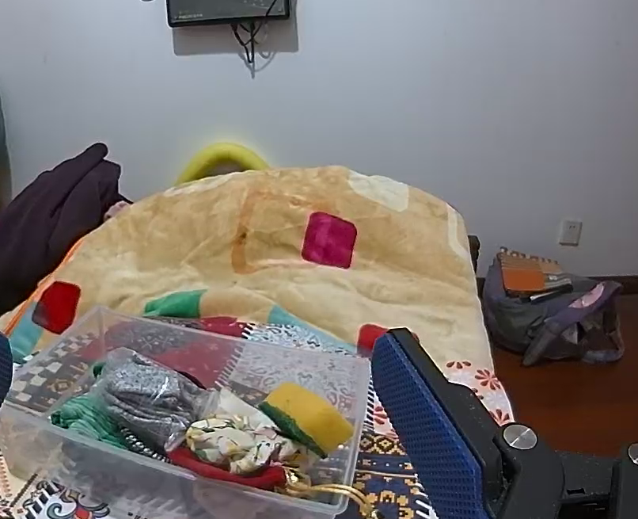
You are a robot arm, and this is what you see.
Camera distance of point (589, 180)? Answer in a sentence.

The z-distance from the camera to point (589, 180) is 160.2 cm.

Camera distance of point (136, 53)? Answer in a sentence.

The z-distance from the camera to point (136, 53) is 148.2 cm.

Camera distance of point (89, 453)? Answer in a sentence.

The z-distance from the camera to point (89, 453) is 27.6 cm.

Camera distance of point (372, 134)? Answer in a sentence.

The z-distance from the camera to point (372, 134) is 158.0 cm.

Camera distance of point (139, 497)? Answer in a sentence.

The z-distance from the camera to point (139, 497) is 28.9 cm.

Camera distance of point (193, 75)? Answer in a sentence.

The z-distance from the camera to point (193, 75) is 151.5 cm.

